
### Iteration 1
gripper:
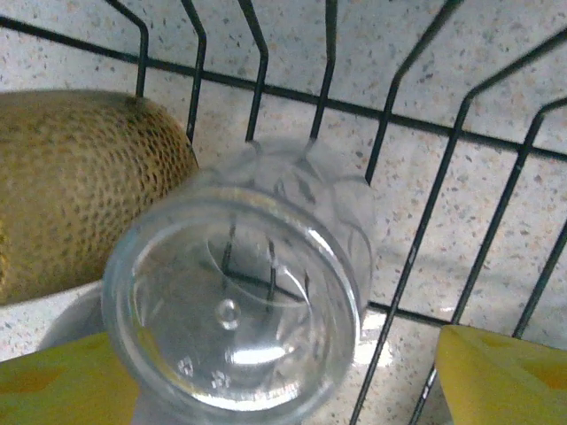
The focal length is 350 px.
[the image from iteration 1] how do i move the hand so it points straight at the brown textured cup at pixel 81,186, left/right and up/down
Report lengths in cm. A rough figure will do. 5 cm to the left; 4 cm up.

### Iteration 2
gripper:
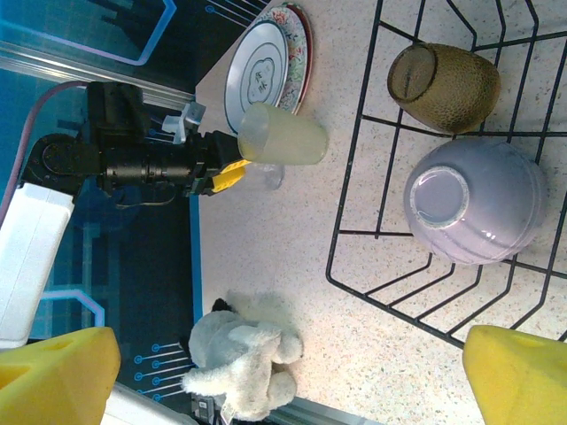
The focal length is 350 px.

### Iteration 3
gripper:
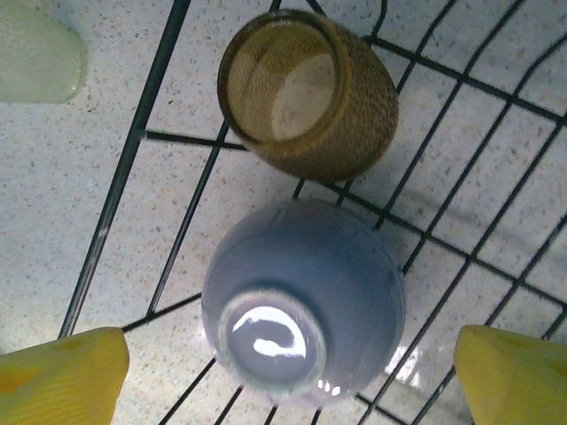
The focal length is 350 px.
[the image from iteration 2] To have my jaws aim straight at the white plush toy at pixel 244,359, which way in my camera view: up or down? Down.
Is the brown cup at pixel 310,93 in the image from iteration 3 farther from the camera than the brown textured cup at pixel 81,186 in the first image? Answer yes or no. Yes.

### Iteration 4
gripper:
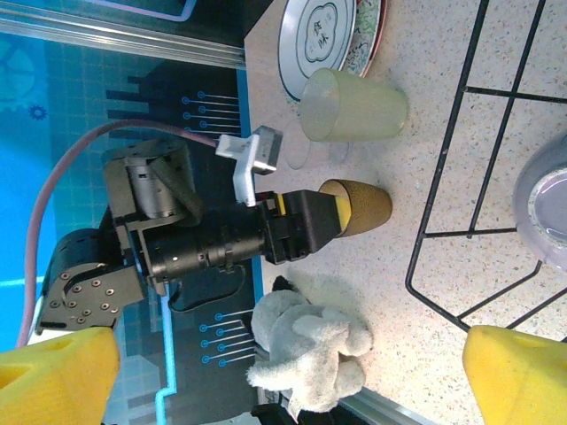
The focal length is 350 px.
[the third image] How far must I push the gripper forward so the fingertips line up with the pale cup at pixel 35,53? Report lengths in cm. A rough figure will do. 19 cm.
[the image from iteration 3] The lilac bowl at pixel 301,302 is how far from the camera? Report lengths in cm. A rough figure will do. 14 cm.
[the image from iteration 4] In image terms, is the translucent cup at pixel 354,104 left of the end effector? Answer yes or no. No.
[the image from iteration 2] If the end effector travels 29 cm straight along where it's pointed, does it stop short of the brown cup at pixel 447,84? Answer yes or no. No.
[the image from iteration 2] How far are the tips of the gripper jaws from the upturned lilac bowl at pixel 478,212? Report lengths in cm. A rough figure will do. 22 cm.
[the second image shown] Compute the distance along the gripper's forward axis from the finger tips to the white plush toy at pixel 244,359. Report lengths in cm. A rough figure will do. 27 cm.
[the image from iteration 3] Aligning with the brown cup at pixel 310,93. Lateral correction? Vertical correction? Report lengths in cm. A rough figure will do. 1 cm to the right; 4 cm up.
